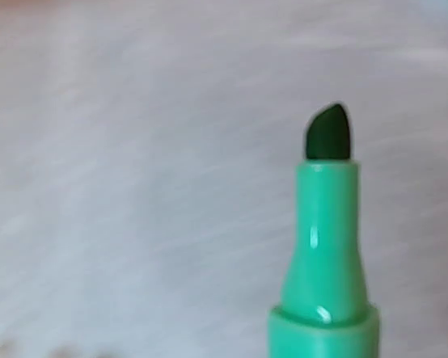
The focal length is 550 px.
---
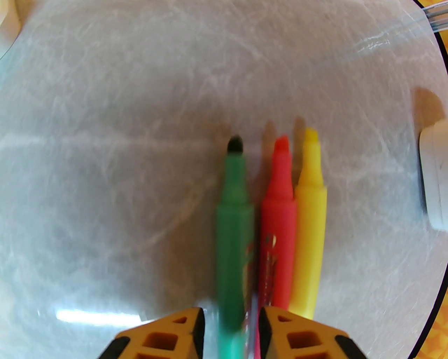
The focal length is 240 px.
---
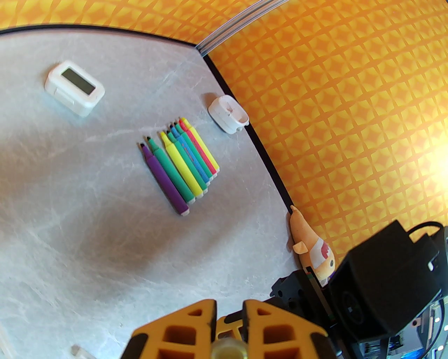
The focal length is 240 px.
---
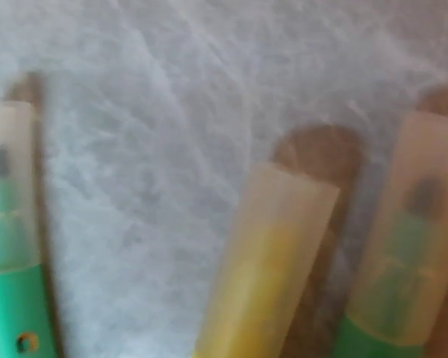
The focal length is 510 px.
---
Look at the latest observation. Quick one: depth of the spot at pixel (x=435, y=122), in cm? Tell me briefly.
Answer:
8.0 cm.
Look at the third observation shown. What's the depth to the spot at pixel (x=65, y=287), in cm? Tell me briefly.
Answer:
Its depth is about 17.7 cm.
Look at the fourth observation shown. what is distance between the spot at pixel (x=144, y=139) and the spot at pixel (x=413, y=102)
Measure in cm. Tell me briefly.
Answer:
It comes to 5.1 cm.
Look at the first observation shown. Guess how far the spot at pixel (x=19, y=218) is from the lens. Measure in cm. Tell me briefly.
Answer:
Its depth is about 27.6 cm.
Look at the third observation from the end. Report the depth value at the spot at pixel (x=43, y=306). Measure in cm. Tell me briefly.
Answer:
It's 7.9 cm away.
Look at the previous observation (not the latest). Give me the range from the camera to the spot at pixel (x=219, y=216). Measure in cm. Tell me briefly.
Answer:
The camera is 41.3 cm from the spot at pixel (x=219, y=216).
